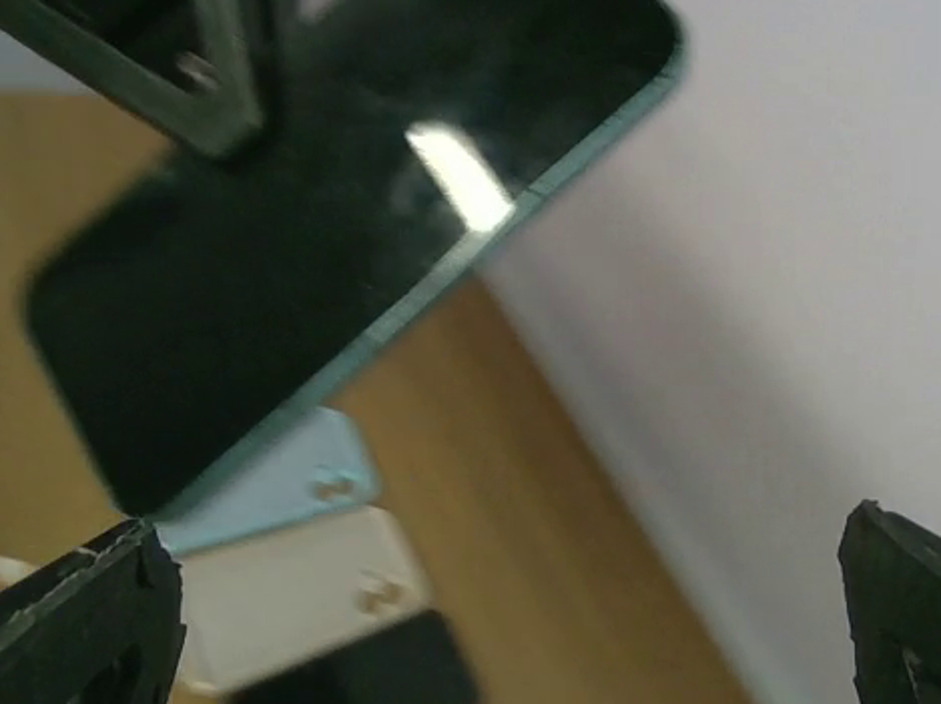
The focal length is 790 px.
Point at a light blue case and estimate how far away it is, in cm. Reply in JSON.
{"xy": [316, 470], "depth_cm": 54.5}
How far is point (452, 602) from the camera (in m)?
0.528
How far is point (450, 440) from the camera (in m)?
0.618
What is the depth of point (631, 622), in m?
0.580
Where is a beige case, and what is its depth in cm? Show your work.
Position in the image: (301, 590)
Edges: (273, 535), (313, 656)
Apparent span = sqrt((313 - 273)^2 + (656 - 535)^2) = 127 px
True span ≈ 7.8 cm
Distance = focal length * true span / apparent span = 790 * 7.8 / 127 = 48.5 cm
